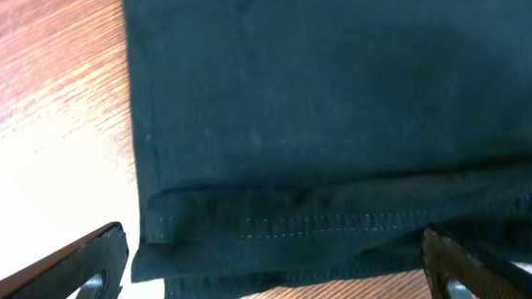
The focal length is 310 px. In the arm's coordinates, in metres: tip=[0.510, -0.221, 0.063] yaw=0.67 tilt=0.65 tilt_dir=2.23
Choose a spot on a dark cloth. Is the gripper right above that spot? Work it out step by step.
Dark cloth: pixel (354, 84)
Going straight down, the gripper lands at: (272, 218)
Gap right in the picture ≈ 0.043 m
Gap up in the picture ≈ 0.070 m
Picture right, in the arm's axes = (cos(yaw), sin(yaw)) = (cos(0.67), sin(0.67)) = (0.784, 0.621)
Picture up, in the arm's axes = (-sin(yaw), cos(yaw)) = (-0.621, 0.784)
Move = gap right × picture right + gap up × picture up = 0.043 × (0.784, 0.621) + 0.070 × (-0.621, 0.784) = (-0.010, 0.082) m
Target = tip + move = (0.510, -0.221) + (-0.010, 0.082) = (0.500, -0.139) m
Length of the move = √((-0.010)² + 0.082²) = 0.083 m
Lined up (within 0.02 m)? 0.083 ≥ 0.02, so no
